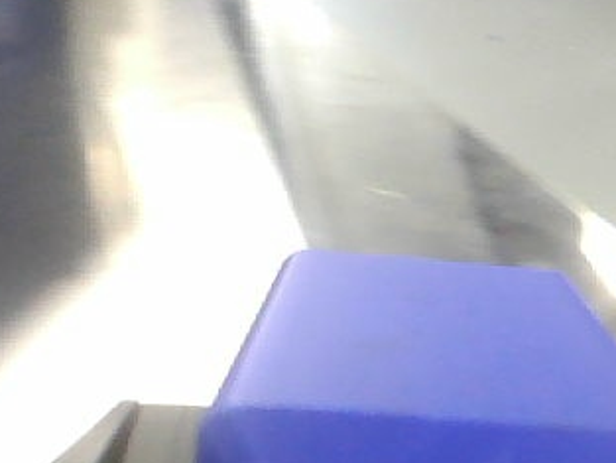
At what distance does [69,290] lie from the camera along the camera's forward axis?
0.379m

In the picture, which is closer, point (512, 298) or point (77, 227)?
point (512, 298)

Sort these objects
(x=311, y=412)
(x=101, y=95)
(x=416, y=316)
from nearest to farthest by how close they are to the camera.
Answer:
1. (x=311, y=412)
2. (x=416, y=316)
3. (x=101, y=95)

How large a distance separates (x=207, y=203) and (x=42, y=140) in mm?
87

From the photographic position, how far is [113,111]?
1.598 ft

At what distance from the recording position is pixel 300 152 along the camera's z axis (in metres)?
0.475

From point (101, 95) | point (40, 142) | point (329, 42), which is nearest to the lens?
point (40, 142)

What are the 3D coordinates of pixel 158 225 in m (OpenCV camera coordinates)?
(-0.062, -0.002, 0.417)

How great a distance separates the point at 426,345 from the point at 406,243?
1.072 ft

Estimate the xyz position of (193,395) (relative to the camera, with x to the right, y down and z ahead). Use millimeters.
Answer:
(-40, 57, 341)

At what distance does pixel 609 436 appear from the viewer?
3.03 inches

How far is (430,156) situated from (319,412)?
0.408 m

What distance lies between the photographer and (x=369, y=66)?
555 millimetres

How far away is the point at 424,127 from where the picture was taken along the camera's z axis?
0.503 meters

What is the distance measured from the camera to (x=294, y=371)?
8.6 cm

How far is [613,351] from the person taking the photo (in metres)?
0.095

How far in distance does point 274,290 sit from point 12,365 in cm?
25.5

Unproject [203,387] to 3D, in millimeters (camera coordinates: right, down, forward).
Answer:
(-37, 55, 345)

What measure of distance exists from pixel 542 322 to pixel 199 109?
1.339ft

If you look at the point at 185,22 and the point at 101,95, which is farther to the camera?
the point at 185,22

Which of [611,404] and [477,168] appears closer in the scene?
[611,404]

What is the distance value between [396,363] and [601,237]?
374 mm

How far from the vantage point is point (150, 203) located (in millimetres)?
428
